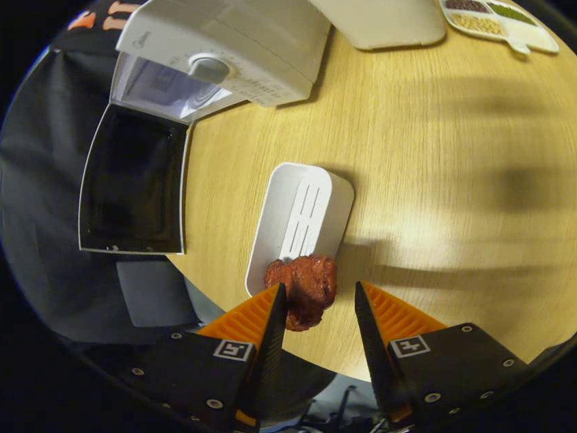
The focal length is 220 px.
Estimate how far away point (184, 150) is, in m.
0.445
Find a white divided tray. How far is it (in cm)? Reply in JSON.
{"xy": [310, 195], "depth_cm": 23.7}
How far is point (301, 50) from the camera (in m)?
0.222
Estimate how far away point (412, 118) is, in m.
0.205
